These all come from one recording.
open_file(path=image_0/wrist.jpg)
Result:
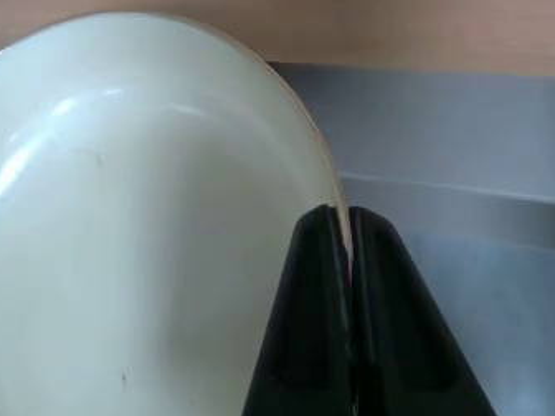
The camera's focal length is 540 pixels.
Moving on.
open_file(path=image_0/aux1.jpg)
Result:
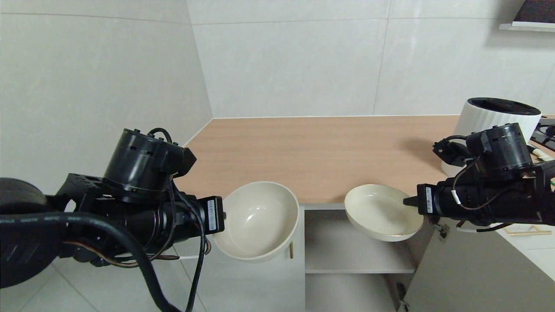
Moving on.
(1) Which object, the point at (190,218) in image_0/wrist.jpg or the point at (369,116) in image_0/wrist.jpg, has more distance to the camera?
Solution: The point at (369,116) in image_0/wrist.jpg
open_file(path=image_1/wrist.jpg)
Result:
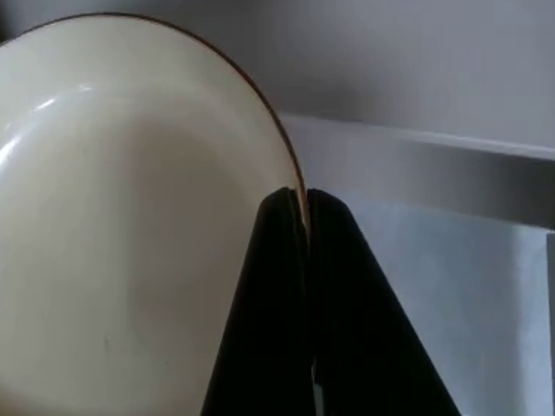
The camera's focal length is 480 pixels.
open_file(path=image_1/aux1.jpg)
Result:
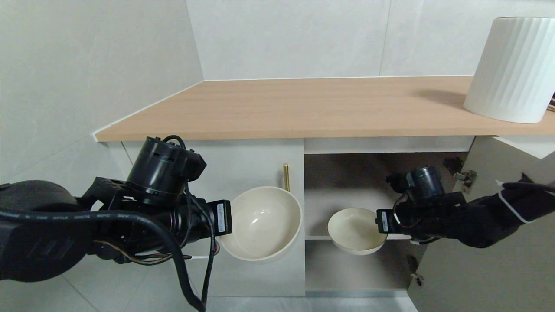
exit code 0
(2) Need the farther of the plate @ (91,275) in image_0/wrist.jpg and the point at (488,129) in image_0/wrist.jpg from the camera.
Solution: The point at (488,129) in image_0/wrist.jpg
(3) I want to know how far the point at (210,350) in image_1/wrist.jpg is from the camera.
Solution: Roughly 15.2 cm
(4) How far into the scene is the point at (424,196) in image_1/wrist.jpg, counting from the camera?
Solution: Roughly 51.0 cm
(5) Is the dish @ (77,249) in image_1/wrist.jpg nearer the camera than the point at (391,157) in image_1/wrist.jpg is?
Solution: Yes
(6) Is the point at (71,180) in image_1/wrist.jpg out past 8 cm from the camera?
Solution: Yes
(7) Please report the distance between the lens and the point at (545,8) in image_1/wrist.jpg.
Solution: Roughly 23.8 cm
